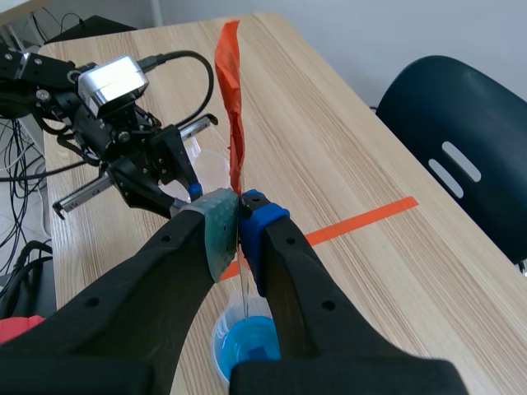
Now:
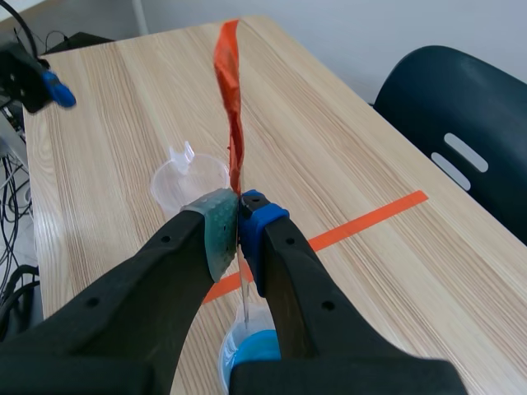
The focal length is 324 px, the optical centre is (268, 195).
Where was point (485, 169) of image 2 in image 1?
[478, 179]
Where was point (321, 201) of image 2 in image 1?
[317, 200]
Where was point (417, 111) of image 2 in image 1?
[417, 118]
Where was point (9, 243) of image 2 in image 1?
[18, 219]
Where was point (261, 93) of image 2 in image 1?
[268, 92]
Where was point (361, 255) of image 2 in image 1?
[349, 254]
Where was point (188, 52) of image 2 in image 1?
[201, 46]
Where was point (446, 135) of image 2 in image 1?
[444, 143]
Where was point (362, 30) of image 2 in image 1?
[372, 32]
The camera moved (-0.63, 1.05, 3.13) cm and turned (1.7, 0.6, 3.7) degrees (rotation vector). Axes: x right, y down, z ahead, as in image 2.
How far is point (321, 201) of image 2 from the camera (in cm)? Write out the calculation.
Match in image 1: (317, 200)
Lens distortion: small
Corrected for the turn = (317, 200) rotated by (-1.7, -0.6, -3.7) degrees = (314, 207)
Disparity in x = 314 − 321 = -7 px, too small to triangulate
Estimated depth ≈ 48.5 cm
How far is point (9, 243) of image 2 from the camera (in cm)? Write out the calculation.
Match in image 1: (18, 219)
Lens distortion: too large to triangulate
Estimated depth ≈ 115.8 cm
